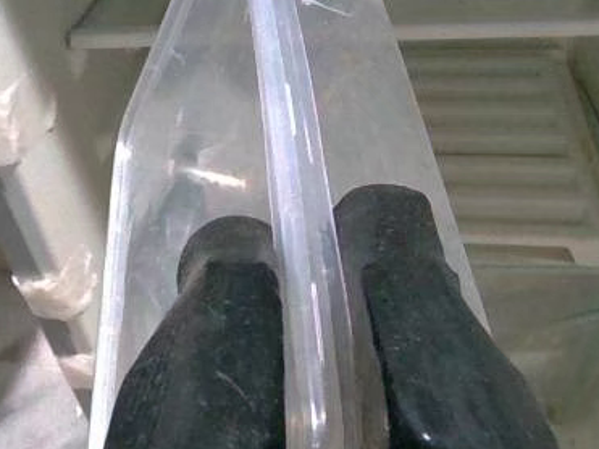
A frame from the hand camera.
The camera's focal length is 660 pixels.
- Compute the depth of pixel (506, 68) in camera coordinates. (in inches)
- It's roughly 23.0 in from the lens.
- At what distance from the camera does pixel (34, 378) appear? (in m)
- 0.933 m.
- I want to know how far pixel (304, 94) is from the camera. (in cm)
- Close to 9.1 cm.
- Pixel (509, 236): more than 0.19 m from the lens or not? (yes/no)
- Yes
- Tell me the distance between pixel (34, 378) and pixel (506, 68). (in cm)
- ~75.9 cm
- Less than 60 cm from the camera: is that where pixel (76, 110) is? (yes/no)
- Yes
